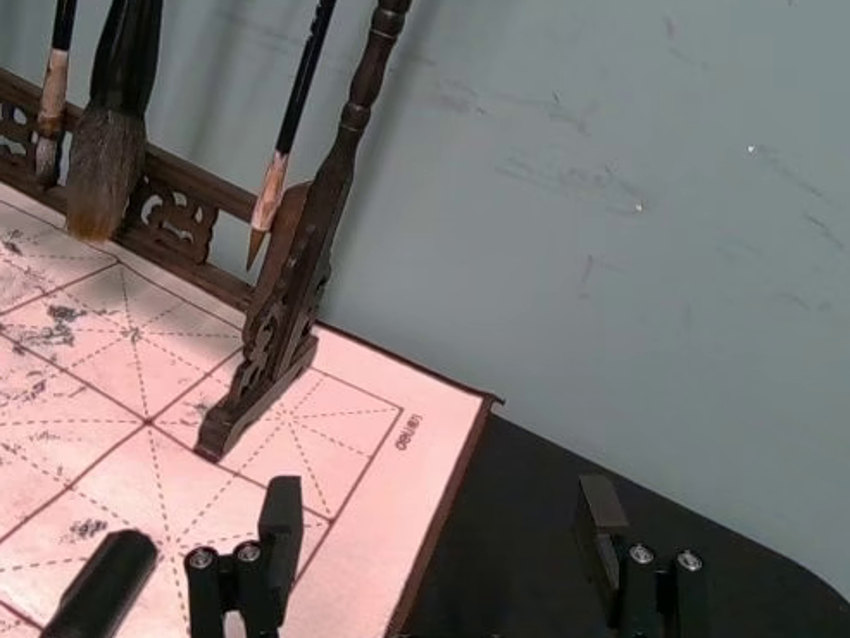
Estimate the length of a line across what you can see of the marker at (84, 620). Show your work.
Actual size: about 1.9 cm
Edges: (59, 606), (111, 637)
Size in the image = sqrt((111 - 59)^2 + (637 - 606)^2) = 61 px
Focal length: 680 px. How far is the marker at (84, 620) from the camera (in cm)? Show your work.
Depth = focal length * actual size / size in the image = 680 * 1.9 / 61 = 21.2 cm
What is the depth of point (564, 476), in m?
0.384
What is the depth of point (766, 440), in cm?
40.0
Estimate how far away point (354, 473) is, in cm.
33.2
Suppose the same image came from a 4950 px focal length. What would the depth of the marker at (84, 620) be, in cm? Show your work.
Depth = focal length * actual size / size in the image = 4950 * 1.9 / 61 = 154.2 cm
